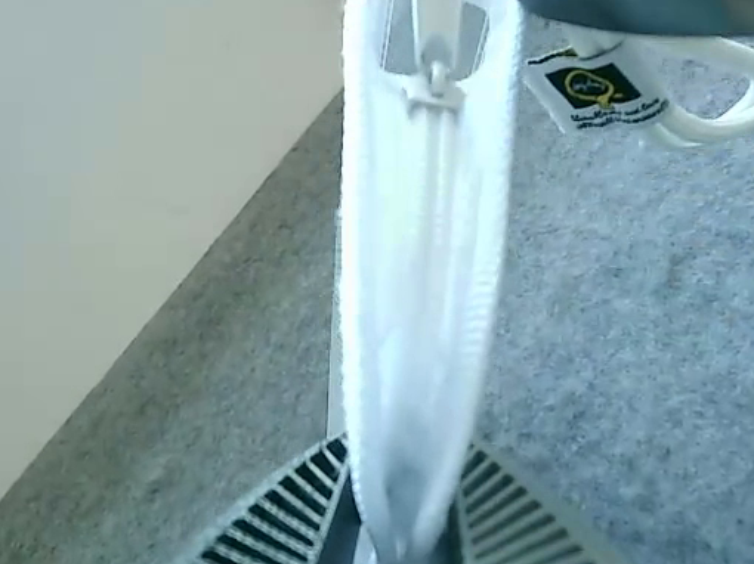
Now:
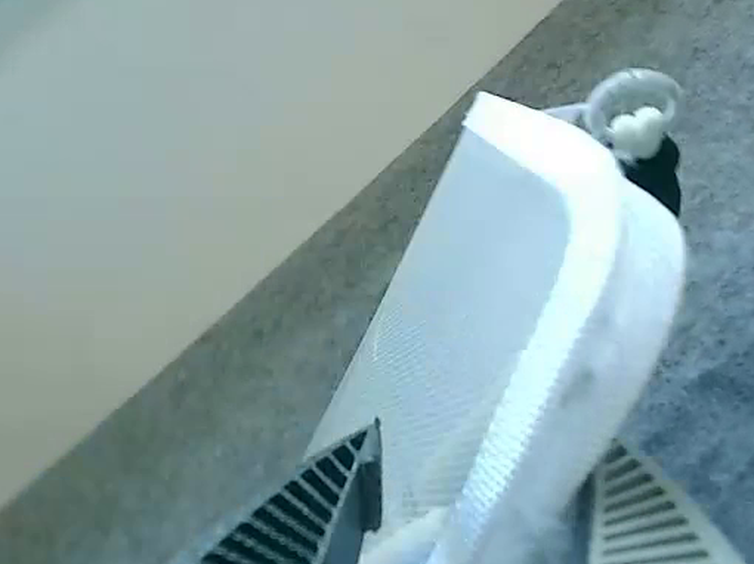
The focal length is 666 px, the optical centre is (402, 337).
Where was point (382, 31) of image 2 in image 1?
[111, 170]
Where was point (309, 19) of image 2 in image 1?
[24, 169]
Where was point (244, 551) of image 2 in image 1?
on the gripper
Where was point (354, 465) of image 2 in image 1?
on the gripper
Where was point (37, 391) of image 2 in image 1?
out of view
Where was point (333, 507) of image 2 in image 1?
on the gripper
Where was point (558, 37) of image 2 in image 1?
[295, 160]
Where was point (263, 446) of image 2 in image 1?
out of view
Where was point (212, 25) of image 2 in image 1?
out of view
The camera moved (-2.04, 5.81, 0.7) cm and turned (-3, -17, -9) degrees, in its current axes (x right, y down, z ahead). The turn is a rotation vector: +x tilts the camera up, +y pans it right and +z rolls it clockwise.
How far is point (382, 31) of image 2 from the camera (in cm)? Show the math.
Same point in image 1: (111, 170)
Lens distortion: small
With the camera's turn undone = (111, 170) rotated by (3, 17, 9) degrees = (351, 120)
Disparity in y = 120 − 31 = 89 px
Pixels from centre = 120 − 337 = -217 px
Depth = (focal length × move down − pixels from centre × move ahead) / disparity = (666 × 5.81 − (-217) × 0.7) / 89 = (3869.46 − (-151.9)) / 89 = 4021.36 / 89 = 45.2 cm
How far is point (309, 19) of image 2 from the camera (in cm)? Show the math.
Same point in image 1: (24, 169)
Lens distortion: small
With the camera's turn undone = (24, 169) rotated by (3, 17, 9) degrees = (278, 113)
Disparity in y = 113 − 19 = 94 px
Pixels from centre = 113 − 337 = -224 px
Depth = (focal length × move down − pixels from centre × move ahead) / disparity = (666 × 5.81 − (-224) × 0.7) / 94 = (3869.46 − (-156.8)) / 94 = 4026.26 / 94 = 42.8 cm
